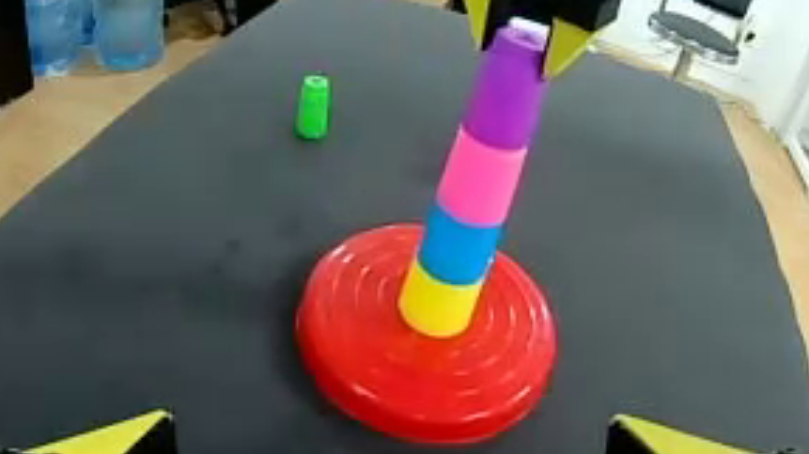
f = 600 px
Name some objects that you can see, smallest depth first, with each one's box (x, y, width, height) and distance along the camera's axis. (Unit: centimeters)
- red round plate: [296, 226, 262, 217]; 35.2 cm
- green cup: [296, 73, 34, 68]; 53.4 cm

